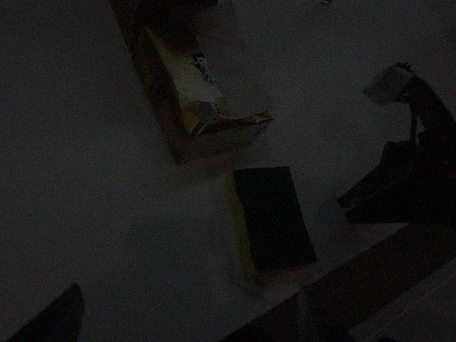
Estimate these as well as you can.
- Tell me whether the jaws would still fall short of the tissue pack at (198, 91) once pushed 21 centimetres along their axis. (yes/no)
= Yes
